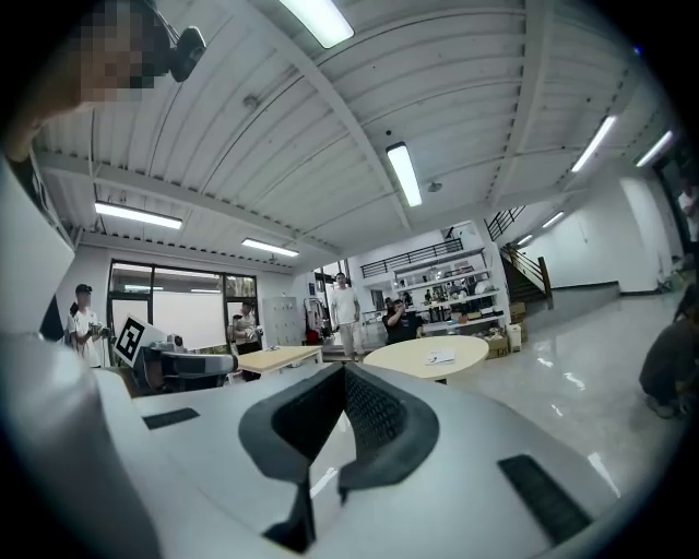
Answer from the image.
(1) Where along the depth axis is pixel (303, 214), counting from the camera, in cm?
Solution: 261.2 centimetres
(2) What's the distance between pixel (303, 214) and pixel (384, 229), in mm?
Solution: 1969 millimetres
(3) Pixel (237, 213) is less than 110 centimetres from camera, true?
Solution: No
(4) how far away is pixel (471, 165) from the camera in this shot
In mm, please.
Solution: 1780 millimetres
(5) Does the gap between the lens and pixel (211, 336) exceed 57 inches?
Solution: Yes
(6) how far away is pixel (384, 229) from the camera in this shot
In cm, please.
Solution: 370.4 centimetres
